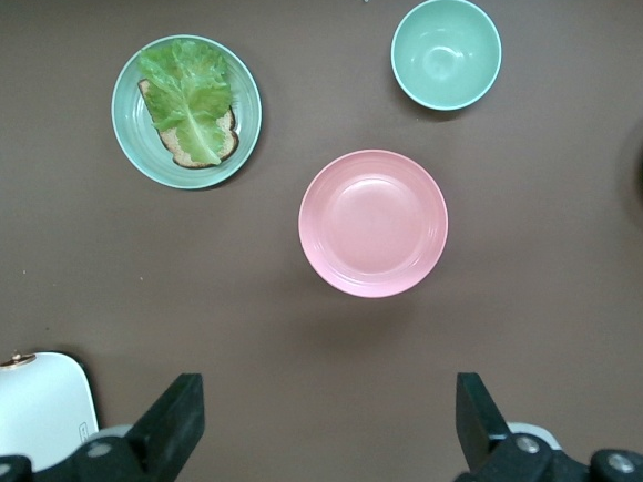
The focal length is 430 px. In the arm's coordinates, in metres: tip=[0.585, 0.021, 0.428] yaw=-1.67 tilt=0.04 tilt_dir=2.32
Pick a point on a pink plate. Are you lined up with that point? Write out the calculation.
Pink plate: pixel (373, 221)
Where the gripper would land: (359, 229)
Offset right in the picture ≈ 0.018 m
Offset up in the picture ≈ 0.011 m
Picture right, in the arm's axes = (cos(yaw), sin(yaw)) = (cos(-1.67), sin(-1.67)) = (-0.099, -0.995)
Picture up, in the arm's axes = (-sin(yaw), cos(yaw)) = (0.995, -0.099)
Move = offset right · picture right + offset up · picture up = 0.018 · (-0.099, -0.995) + 0.011 · (0.995, -0.099) = (0.009, -0.019) m
Target = tip + move = (0.585, 0.021) + (0.009, -0.019) = (0.594, 0.002) m
Length of the move = √(0.009² + (-0.019)²) = 0.021 m
Lined up (within 0.02 m)? 0.021 ≥ 0.02, so no
